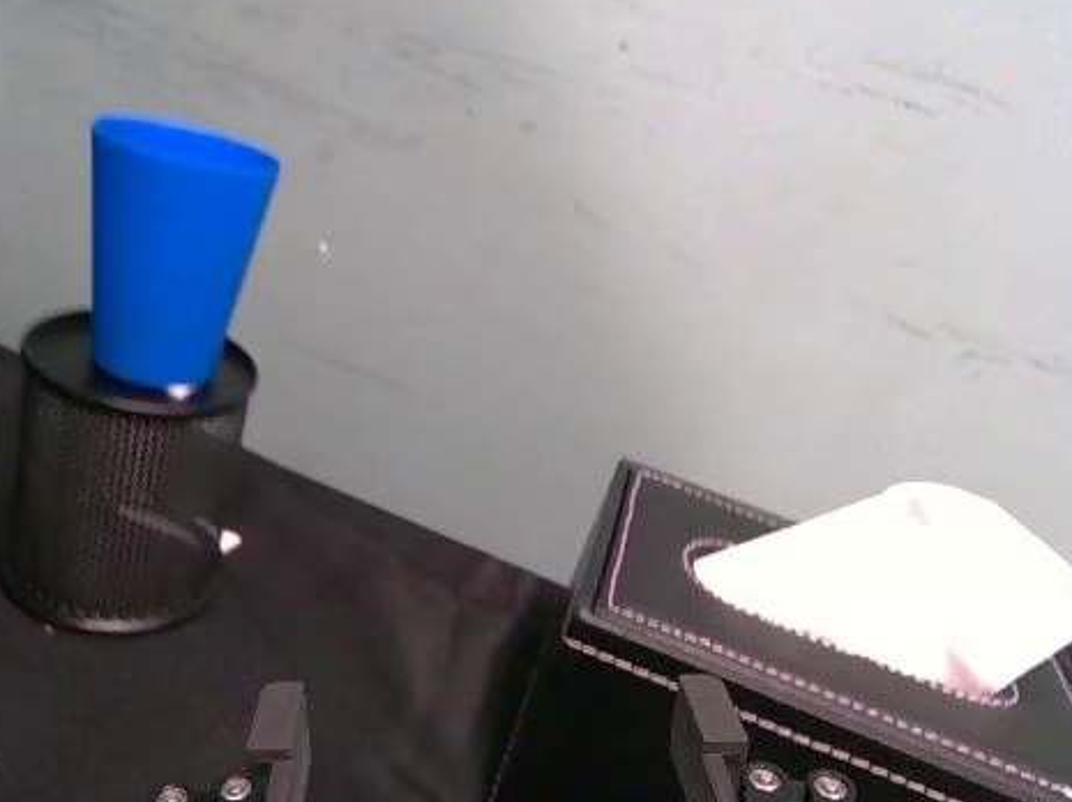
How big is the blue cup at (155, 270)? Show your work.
Physical span ≈ 9.4 cm
Endpoints: (127, 381), (191, 128)
Apparent span = √((191 − 127)² + (381 − 128)²) = 261 px
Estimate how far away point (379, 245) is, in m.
0.71
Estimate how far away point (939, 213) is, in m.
0.57
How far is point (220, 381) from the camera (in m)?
0.33
